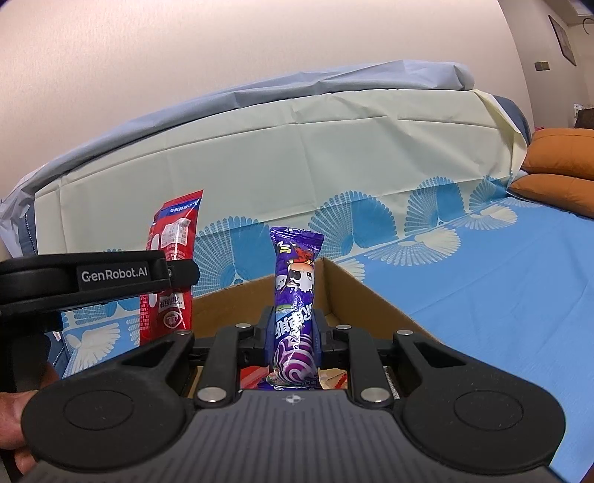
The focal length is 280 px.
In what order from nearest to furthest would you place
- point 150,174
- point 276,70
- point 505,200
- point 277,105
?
point 150,174
point 277,105
point 276,70
point 505,200

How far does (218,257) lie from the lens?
1.973ft

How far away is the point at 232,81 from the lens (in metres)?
0.680

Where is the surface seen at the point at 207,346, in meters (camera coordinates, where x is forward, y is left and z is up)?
(0.086, 0.030, -0.033)

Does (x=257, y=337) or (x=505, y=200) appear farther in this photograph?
(x=505, y=200)

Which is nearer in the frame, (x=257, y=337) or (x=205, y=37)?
(x=257, y=337)

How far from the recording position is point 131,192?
541 mm

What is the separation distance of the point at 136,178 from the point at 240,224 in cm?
27.2

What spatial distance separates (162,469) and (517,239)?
2.515ft

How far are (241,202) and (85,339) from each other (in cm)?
52.4

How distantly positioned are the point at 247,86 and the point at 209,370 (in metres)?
0.713

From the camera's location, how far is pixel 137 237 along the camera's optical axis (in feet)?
1.806

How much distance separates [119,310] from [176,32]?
2.640ft

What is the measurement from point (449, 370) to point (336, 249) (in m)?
0.617

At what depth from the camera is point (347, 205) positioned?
66.7 centimetres

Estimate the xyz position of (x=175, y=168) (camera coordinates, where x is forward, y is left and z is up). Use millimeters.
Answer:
(565, 268, 182)

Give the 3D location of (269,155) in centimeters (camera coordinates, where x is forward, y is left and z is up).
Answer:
(61.5, 6.0, 21.6)

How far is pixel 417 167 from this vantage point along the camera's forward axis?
0.706 m

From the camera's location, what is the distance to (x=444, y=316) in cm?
38.8

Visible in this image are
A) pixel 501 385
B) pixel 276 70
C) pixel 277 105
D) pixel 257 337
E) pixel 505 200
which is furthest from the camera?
pixel 505 200

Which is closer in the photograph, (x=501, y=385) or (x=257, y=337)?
(x=501, y=385)

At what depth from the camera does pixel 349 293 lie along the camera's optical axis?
0.356 metres

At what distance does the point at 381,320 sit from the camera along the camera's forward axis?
11.13 inches
